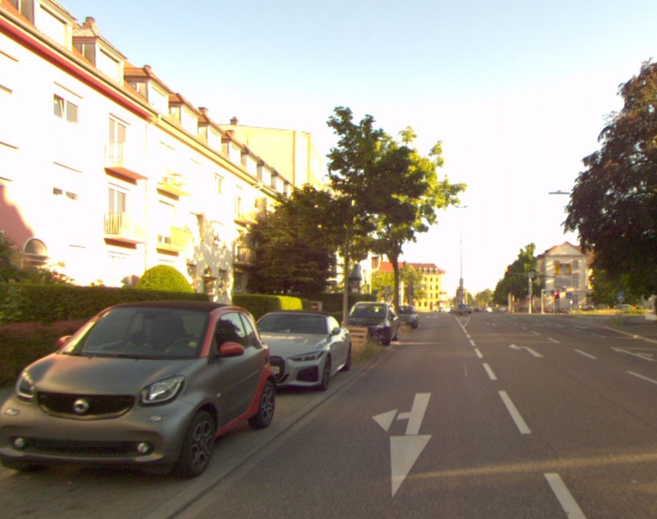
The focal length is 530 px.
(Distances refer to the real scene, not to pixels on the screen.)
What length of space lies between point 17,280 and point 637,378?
15740mm

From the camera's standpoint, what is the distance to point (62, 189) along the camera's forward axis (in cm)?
2314

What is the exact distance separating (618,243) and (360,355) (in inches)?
906

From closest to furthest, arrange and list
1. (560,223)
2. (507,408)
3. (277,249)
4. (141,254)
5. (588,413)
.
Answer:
(588,413) < (507,408) < (141,254) < (560,223) < (277,249)

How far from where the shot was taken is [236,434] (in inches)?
232

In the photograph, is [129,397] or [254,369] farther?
[254,369]

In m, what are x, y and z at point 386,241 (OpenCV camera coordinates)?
(3.45, -0.93, 29.50)

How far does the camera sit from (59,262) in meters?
22.5

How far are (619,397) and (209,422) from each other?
22.6 feet

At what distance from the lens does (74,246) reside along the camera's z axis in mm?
23353

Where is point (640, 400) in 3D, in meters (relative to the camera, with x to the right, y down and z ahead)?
(5.25, 2.36, 7.89)

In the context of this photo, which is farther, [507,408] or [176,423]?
[507,408]

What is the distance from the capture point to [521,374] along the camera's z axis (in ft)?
37.4

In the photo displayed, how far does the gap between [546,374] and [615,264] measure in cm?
2767

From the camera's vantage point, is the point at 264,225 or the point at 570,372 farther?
the point at 264,225

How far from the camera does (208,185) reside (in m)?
34.7

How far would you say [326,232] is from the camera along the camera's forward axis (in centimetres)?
1693

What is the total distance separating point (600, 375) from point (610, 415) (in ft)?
16.0

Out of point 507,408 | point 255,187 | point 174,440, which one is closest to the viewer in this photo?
point 174,440

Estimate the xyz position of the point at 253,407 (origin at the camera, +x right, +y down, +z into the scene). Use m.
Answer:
(-0.80, 1.73, 6.37)

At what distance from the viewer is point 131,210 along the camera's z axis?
2709cm

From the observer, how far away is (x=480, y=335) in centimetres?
2514

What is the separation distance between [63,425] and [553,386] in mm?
8043
